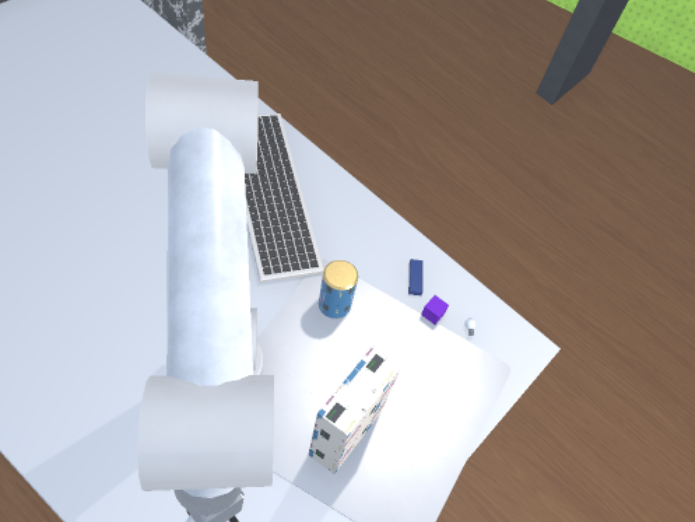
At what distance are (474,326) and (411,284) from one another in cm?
15.7

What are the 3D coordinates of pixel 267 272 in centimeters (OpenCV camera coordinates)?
(-15.8, 2.3, 138.8)

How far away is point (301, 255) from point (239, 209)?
2.201 feet

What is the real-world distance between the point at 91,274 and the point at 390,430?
2.118 ft

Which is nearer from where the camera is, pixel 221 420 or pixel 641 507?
pixel 221 420

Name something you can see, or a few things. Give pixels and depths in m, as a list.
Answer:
- can [337, 288]: 1.267 m
- cube [435, 309]: 1.361 m
- block [416, 277]: 1.427 m
- keyboard [278, 209]: 1.473 m

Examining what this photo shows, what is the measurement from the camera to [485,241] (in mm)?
2649

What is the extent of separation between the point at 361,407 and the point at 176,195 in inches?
18.43

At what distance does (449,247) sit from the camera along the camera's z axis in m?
2.614

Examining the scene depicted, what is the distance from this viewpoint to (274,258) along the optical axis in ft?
4.616

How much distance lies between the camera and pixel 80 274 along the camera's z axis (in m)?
1.361

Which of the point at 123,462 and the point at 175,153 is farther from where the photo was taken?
the point at 123,462

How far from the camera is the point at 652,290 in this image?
261.6 centimetres

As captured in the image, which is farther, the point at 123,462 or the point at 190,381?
the point at 123,462

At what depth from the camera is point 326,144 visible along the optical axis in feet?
9.230

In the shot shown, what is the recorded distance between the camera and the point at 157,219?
4.754 ft

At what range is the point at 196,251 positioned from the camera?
0.700 m

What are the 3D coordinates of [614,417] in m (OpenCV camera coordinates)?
(0.936, 0.548, 2.304)
